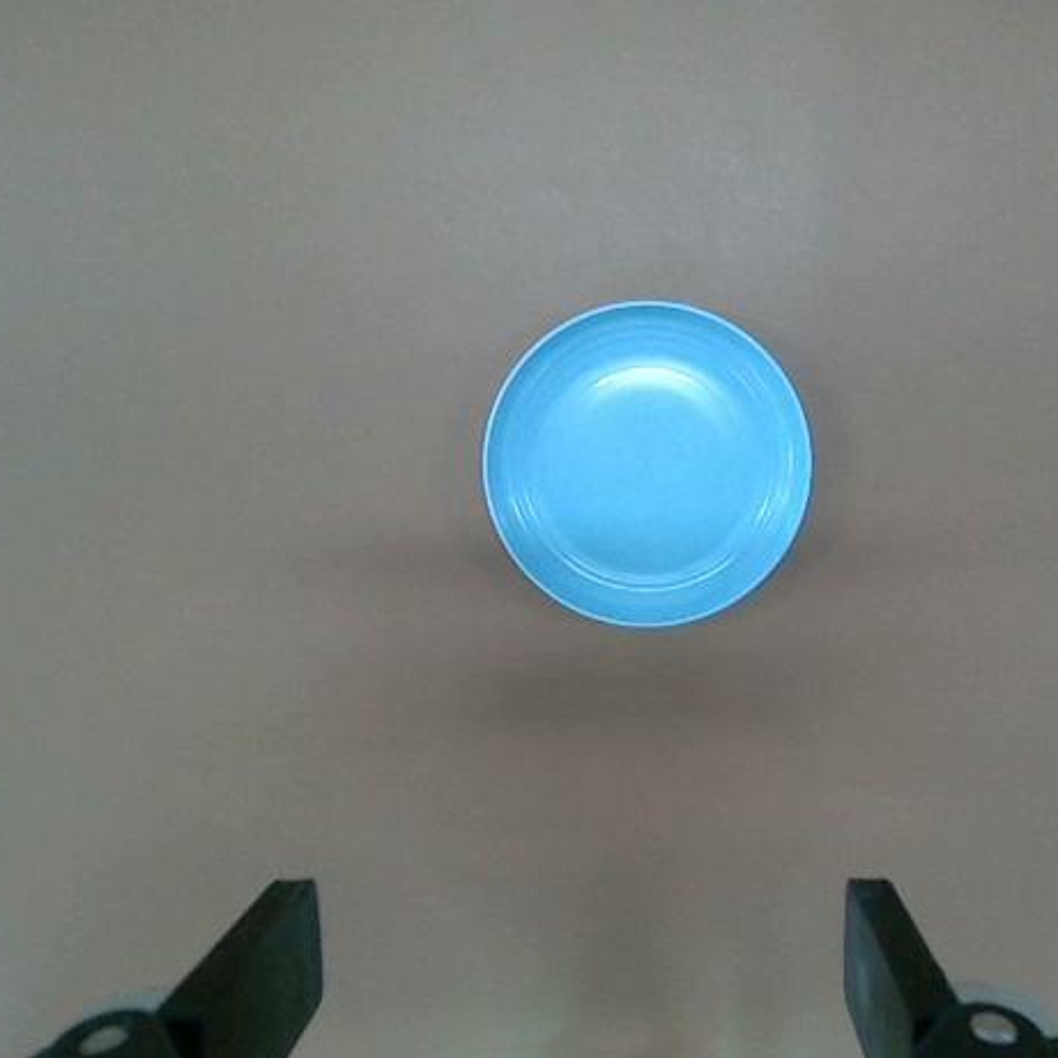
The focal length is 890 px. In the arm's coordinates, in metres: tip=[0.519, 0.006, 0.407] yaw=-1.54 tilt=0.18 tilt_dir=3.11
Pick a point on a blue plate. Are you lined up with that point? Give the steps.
Blue plate: pixel (647, 461)
Spot straight below the gripper: (632, 486)
Gap right in the picture ≈ 0.010 m
Gap up in the picture ≈ 0.016 m
Picture right, in the arm's axes = (cos(yaw), sin(yaw)) = (cos(-1.54), sin(-1.54)) = (0.031, -1.000)
Picture up, in the arm's axes = (-sin(yaw), cos(yaw)) = (1.000, 0.031)
Move = gap right · picture right + gap up · picture up = 0.010 · (0.031, -1.000) + 0.016 · (1.000, 0.031) = (0.016, -0.010) m
New position = tip + move = (0.519, 0.006) + (0.016, -0.010) = (0.535, -0.004) m
Distance to move = √(0.016² + (-0.010)²) = 0.019 m
Lined up (within 0.02 m)? 0.019 < 0.02, so yes
